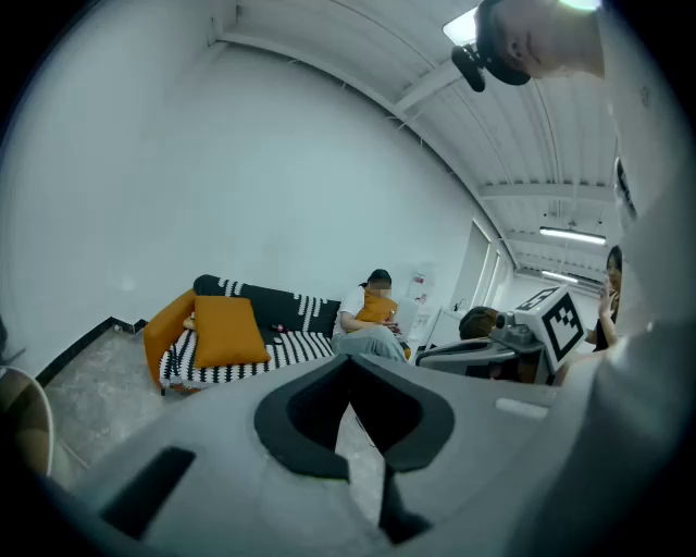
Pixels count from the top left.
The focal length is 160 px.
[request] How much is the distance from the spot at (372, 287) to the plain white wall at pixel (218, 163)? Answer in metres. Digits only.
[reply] 1.6
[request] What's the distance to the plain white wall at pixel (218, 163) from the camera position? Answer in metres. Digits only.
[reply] 0.9
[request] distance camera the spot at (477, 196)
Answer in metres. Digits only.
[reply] 2.1
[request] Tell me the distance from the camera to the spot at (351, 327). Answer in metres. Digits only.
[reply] 1.2
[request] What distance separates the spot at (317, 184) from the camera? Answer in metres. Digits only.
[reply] 1.3
